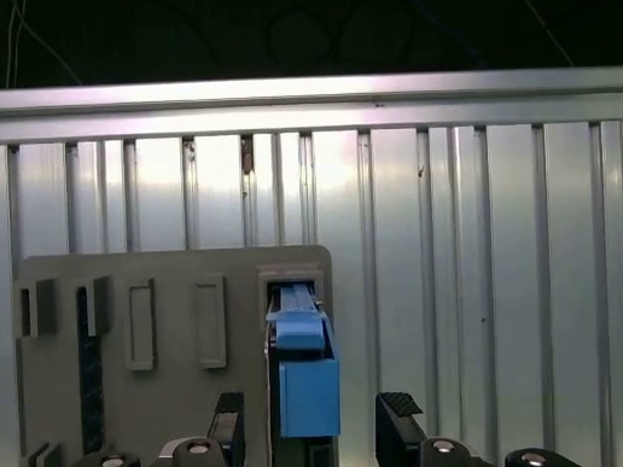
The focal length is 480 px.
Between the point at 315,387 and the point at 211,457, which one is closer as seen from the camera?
the point at 211,457

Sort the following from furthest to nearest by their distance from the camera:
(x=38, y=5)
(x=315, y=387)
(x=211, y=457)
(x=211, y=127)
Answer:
1. (x=38, y=5)
2. (x=211, y=127)
3. (x=315, y=387)
4. (x=211, y=457)

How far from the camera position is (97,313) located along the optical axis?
290mm

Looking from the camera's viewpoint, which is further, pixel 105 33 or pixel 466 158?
pixel 105 33

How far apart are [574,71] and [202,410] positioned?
33.9 centimetres

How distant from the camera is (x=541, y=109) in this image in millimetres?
335

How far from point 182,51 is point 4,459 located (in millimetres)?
1030

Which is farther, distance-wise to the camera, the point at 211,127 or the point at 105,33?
the point at 105,33

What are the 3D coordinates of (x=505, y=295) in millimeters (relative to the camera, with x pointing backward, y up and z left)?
(-337, -42, -133)

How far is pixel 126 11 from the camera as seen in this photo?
1.14 m

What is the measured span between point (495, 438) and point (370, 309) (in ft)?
0.41

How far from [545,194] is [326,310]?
0.562 feet

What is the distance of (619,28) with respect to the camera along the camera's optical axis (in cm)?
120.3

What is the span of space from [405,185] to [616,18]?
47.65 inches

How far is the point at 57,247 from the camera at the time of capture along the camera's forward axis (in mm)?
315

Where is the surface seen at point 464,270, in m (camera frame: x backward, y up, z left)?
(-0.335, -0.026, -0.104)

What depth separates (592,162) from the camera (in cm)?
34.2

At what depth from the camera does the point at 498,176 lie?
0.34 metres

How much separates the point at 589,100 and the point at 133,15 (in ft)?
3.64

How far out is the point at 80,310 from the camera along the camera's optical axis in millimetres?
285

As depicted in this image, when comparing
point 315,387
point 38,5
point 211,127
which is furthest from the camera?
point 38,5

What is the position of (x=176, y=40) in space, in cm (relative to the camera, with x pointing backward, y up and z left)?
(-114.3, 47.3, 32.9)

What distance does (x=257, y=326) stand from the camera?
0.32 metres
